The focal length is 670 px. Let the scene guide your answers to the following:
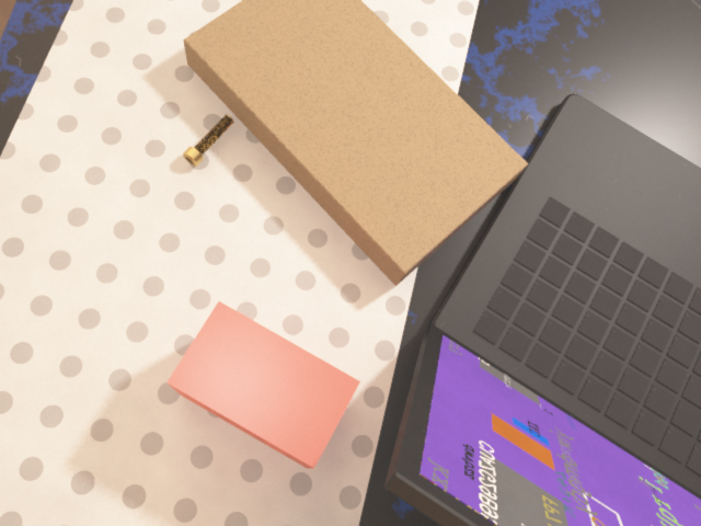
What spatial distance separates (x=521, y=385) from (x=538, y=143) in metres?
0.17

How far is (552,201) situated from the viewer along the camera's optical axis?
45.5 cm

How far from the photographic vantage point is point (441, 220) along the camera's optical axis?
421mm

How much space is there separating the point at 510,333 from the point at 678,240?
0.462ft

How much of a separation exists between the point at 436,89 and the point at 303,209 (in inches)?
4.74

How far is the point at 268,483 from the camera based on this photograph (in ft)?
1.28

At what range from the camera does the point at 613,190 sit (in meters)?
0.47

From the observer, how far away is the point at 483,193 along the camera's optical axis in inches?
16.95

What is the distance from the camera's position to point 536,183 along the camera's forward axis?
1.505 feet

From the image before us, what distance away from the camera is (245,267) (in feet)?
1.40

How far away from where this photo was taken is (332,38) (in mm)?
451

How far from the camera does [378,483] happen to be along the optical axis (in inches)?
15.69

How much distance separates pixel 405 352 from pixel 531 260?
10.3 centimetres

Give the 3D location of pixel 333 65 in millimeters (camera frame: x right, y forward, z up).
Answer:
(-11, 445, 132)

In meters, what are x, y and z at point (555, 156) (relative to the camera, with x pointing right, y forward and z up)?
(0.143, 0.467, 0.074)

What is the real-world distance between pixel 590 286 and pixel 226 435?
25.1cm

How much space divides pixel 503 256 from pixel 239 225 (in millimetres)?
174

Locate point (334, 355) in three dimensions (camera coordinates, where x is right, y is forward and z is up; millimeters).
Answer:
(-10, 417, -58)
